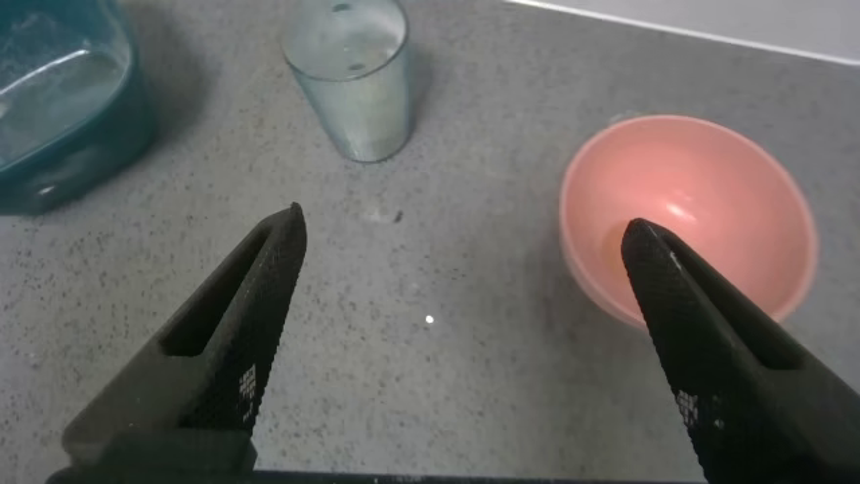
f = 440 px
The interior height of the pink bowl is 0.062 metres.
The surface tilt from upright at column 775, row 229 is 24°.
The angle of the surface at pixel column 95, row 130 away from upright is 16°.
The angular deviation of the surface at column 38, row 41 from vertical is 31°.
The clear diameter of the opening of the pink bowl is 0.136 metres.
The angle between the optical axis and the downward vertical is 22°.
